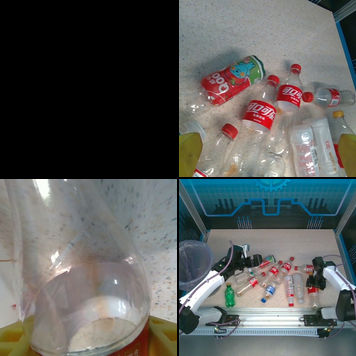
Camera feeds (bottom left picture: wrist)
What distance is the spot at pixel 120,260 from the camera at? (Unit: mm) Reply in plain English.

The distance from the camera to the spot at pixel 120,260 is 131 mm.

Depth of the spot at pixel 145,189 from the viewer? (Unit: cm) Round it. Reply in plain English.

The camera is separated from the spot at pixel 145,189 by 10 cm.

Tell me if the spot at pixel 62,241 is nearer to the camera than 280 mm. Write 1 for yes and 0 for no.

1

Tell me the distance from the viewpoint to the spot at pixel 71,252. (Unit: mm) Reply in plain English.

In this image, the depth of the spot at pixel 71,252 is roughly 130 mm.

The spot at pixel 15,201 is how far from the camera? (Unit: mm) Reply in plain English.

The estimated depth of the spot at pixel 15,201 from the camera is 114 mm.

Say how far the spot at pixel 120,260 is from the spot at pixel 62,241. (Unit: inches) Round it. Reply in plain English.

The spot at pixel 120,260 and the spot at pixel 62,241 are 2 in apart.

